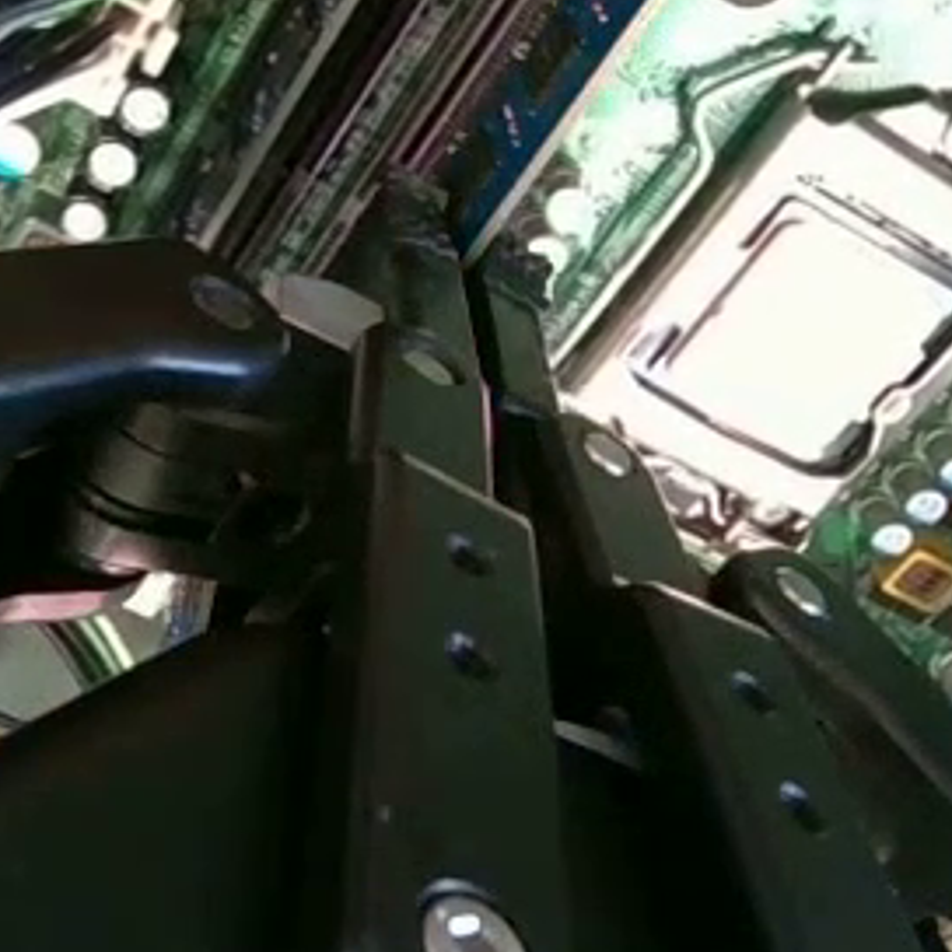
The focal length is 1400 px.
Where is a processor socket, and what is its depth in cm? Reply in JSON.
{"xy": [841, 271], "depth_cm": 18.7}
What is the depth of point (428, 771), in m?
0.07
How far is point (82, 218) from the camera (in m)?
0.18
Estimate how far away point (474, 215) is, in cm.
17.6
